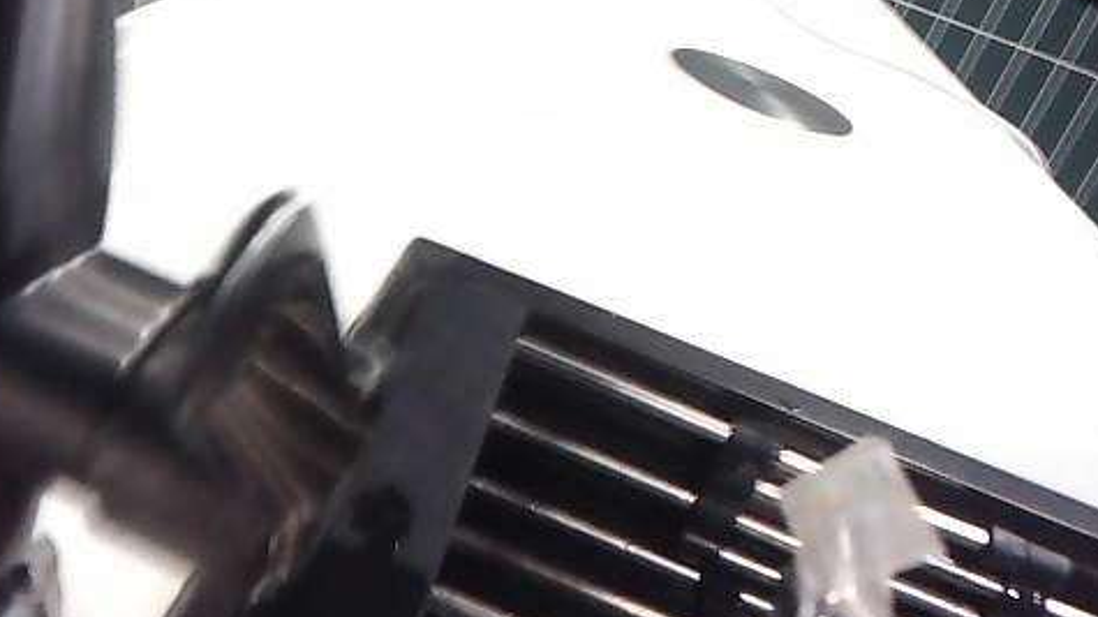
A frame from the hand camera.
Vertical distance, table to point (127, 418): 90 mm
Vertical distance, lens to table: 198 mm
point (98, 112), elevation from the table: 123 mm
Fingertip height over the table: 126 mm
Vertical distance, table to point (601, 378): 0 mm
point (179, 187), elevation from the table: 0 mm
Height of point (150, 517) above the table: 78 mm
